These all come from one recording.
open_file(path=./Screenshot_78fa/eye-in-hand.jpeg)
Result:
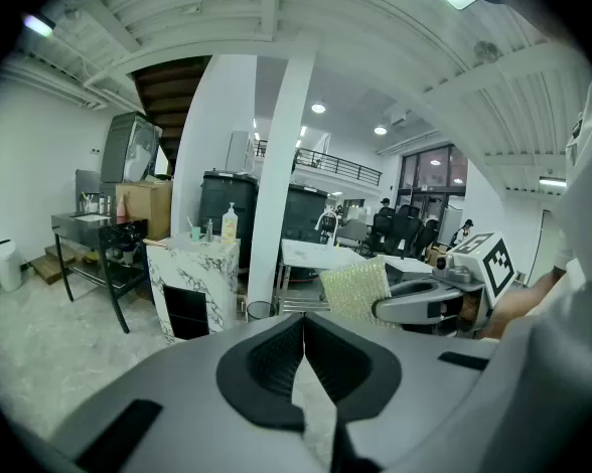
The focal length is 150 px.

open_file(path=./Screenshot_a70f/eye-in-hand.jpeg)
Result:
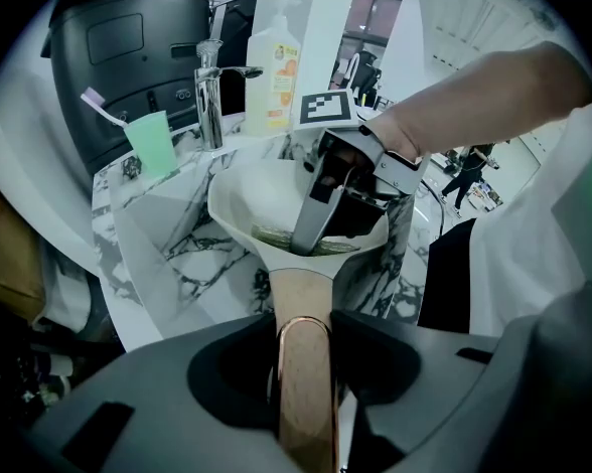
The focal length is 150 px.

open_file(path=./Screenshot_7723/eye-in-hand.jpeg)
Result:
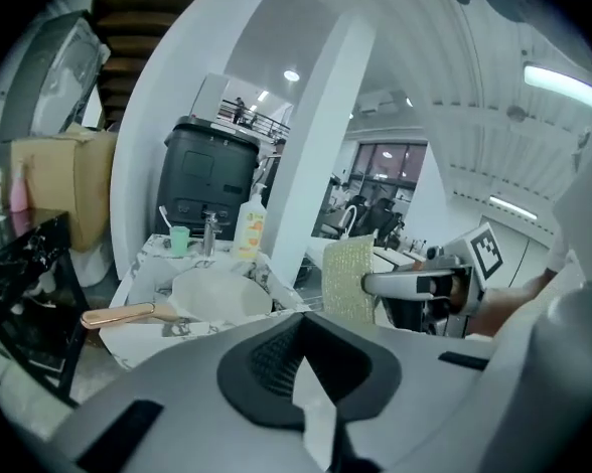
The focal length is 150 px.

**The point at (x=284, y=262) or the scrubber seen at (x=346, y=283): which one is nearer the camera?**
scrubber seen at (x=346, y=283)

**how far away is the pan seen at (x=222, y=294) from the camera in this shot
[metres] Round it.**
0.5

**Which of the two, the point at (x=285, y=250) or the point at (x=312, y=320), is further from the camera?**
point at (x=285, y=250)

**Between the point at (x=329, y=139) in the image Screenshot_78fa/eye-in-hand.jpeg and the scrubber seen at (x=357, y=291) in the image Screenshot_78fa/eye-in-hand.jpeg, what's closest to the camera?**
scrubber seen at (x=357, y=291) in the image Screenshot_78fa/eye-in-hand.jpeg

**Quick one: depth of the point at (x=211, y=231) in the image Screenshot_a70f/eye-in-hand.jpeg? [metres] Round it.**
0.3

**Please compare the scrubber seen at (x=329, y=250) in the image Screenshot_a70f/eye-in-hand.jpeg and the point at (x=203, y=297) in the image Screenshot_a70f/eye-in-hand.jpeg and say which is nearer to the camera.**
scrubber seen at (x=329, y=250) in the image Screenshot_a70f/eye-in-hand.jpeg

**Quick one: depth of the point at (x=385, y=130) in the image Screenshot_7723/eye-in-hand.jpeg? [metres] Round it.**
4.8

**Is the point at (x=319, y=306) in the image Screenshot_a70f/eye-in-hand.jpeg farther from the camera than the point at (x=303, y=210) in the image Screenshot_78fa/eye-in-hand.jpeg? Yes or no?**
no

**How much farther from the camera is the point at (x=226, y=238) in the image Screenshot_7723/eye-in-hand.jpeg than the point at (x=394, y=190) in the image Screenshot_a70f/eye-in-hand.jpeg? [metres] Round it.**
0.8

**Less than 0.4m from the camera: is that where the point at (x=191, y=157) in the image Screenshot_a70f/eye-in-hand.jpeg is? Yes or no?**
yes

